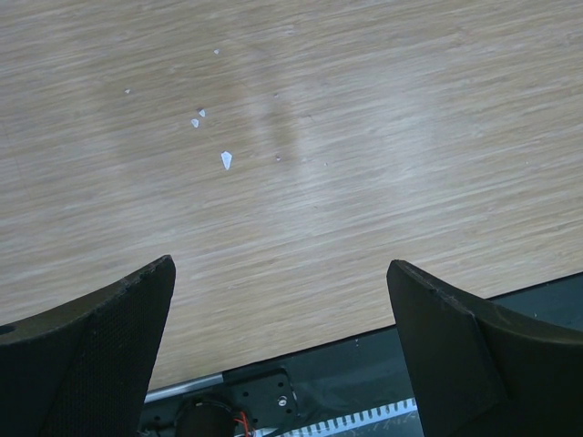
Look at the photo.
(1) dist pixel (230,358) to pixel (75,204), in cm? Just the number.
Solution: 22.1
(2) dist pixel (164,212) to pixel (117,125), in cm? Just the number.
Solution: 8.5
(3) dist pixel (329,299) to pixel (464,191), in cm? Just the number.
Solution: 17.7
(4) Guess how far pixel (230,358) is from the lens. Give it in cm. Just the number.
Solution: 39.0
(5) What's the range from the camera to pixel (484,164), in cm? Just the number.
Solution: 35.5
